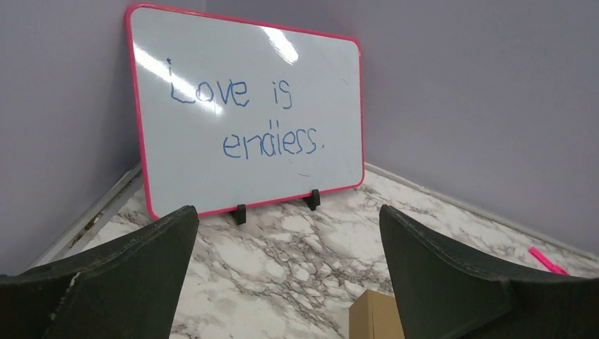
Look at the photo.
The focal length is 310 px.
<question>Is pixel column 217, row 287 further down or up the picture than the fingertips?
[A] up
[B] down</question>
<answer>[B] down</answer>
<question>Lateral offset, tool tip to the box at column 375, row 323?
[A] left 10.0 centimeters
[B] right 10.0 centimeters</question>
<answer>[B] right 10.0 centimeters</answer>
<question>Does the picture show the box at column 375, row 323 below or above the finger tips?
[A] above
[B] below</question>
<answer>[B] below</answer>
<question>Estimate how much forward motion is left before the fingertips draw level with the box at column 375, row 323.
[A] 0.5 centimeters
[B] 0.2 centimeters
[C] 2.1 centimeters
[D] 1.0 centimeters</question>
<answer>[C] 2.1 centimeters</answer>
